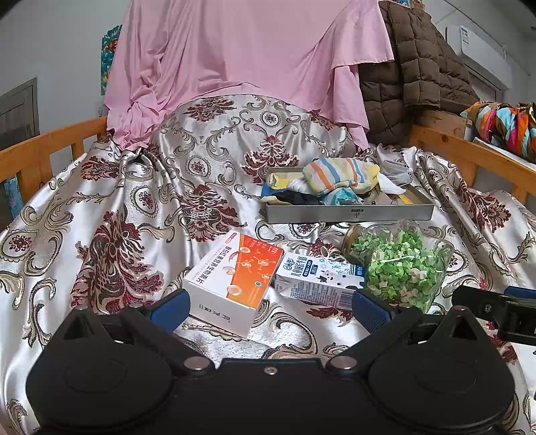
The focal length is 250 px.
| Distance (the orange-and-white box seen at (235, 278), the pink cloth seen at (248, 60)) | 101 centimeters |
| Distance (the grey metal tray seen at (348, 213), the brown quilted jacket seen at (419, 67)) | 63 centimeters |
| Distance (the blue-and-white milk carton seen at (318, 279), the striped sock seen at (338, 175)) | 25 centimeters |
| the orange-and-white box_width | 7 centimeters |
